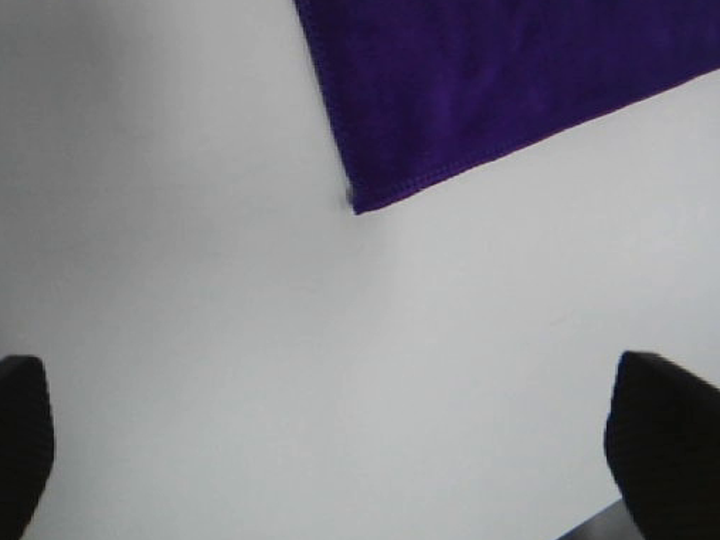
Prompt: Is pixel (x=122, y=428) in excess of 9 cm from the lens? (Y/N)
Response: Y.

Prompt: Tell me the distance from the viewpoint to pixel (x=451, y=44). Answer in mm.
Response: About 244 mm.

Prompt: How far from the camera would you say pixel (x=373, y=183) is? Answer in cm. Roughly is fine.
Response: About 24 cm.

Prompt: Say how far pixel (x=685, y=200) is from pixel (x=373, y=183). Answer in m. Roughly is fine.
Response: About 0.16 m.

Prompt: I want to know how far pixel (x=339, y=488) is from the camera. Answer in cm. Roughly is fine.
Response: About 25 cm.

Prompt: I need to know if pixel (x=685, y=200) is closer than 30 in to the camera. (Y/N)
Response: Y.

